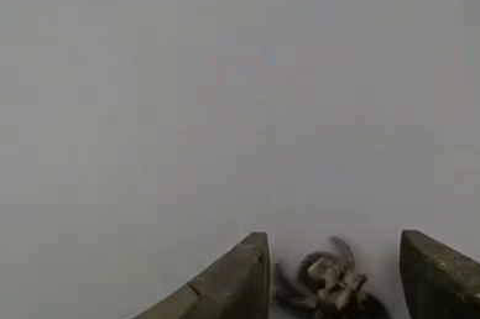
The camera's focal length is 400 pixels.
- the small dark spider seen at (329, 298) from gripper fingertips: 11 mm
